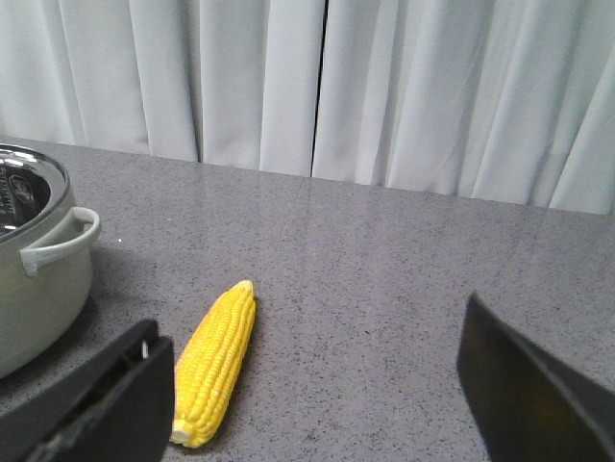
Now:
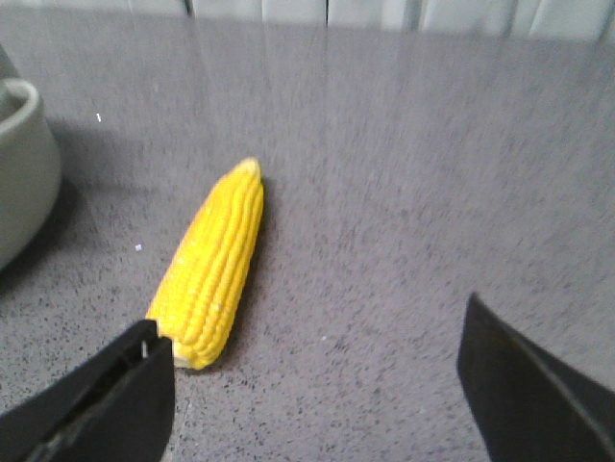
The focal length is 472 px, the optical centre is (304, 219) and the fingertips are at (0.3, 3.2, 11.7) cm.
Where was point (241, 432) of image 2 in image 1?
out of view
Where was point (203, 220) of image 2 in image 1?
[208, 324]
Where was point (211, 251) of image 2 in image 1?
[214, 348]
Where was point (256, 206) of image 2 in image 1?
[249, 317]
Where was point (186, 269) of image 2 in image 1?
[194, 361]
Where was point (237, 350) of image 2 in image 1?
[226, 437]
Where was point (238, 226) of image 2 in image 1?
[235, 331]
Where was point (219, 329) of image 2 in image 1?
[216, 411]
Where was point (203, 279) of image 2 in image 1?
[207, 369]
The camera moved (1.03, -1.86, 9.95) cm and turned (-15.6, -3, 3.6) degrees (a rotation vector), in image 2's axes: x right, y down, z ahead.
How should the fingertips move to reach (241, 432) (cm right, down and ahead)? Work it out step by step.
Same point in image 1: out of view, so can't triangulate
Depth: about 27.3 cm
Right of the camera = (x - centre x) * depth / focal length = (241 - 304) * 27.3 / 472 = -3.6 cm
Down from the camera = (y - centre y) * depth / focal length = (432 - 219) * 27.3 / 472 = 12.3 cm
Offset = (right, down, depth) - fingertips = (-3.6, 12.3, 27.3) - (0.3, 3.2, 11.7) = (-3.9, 9.1, 15.6) cm
Between the fingers? no
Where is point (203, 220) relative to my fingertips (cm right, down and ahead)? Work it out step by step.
Same point in image 1: (208, 324)
Lens distortion: small
Corrected for the turn = (208, 324) rotated by (15.6, 3, -3.6) degrees = (238, 198)
Disparity in x = 238 - 203 = 35 px
Pixels from centre = 238 - 304 = -66 px
Depth = (focal length * move right - pixels from centre * move ahead) / disparity = (472 * 1.03 - (-66) * 9.95) / 35 = (486.16 - (-656.7)) / 35 = 1142.86 / 35 = 32.7 cm
Right of the camera = (x - centre x) * depth / focal length = (203 - 304) * 32.7 / 472 = -7.0 cm
Down from the camera = (y - centre y) * depth / focal length = (220 - 219) * 32.7 / 472 = 0.1 cm
Offset = (right, down, depth) - fingertips = (-7.0, 0.1, 32.7) - (0.3, 3.2, 11.7) = (-7.3, -3.1, 21.0) cm
Between the fingers? no
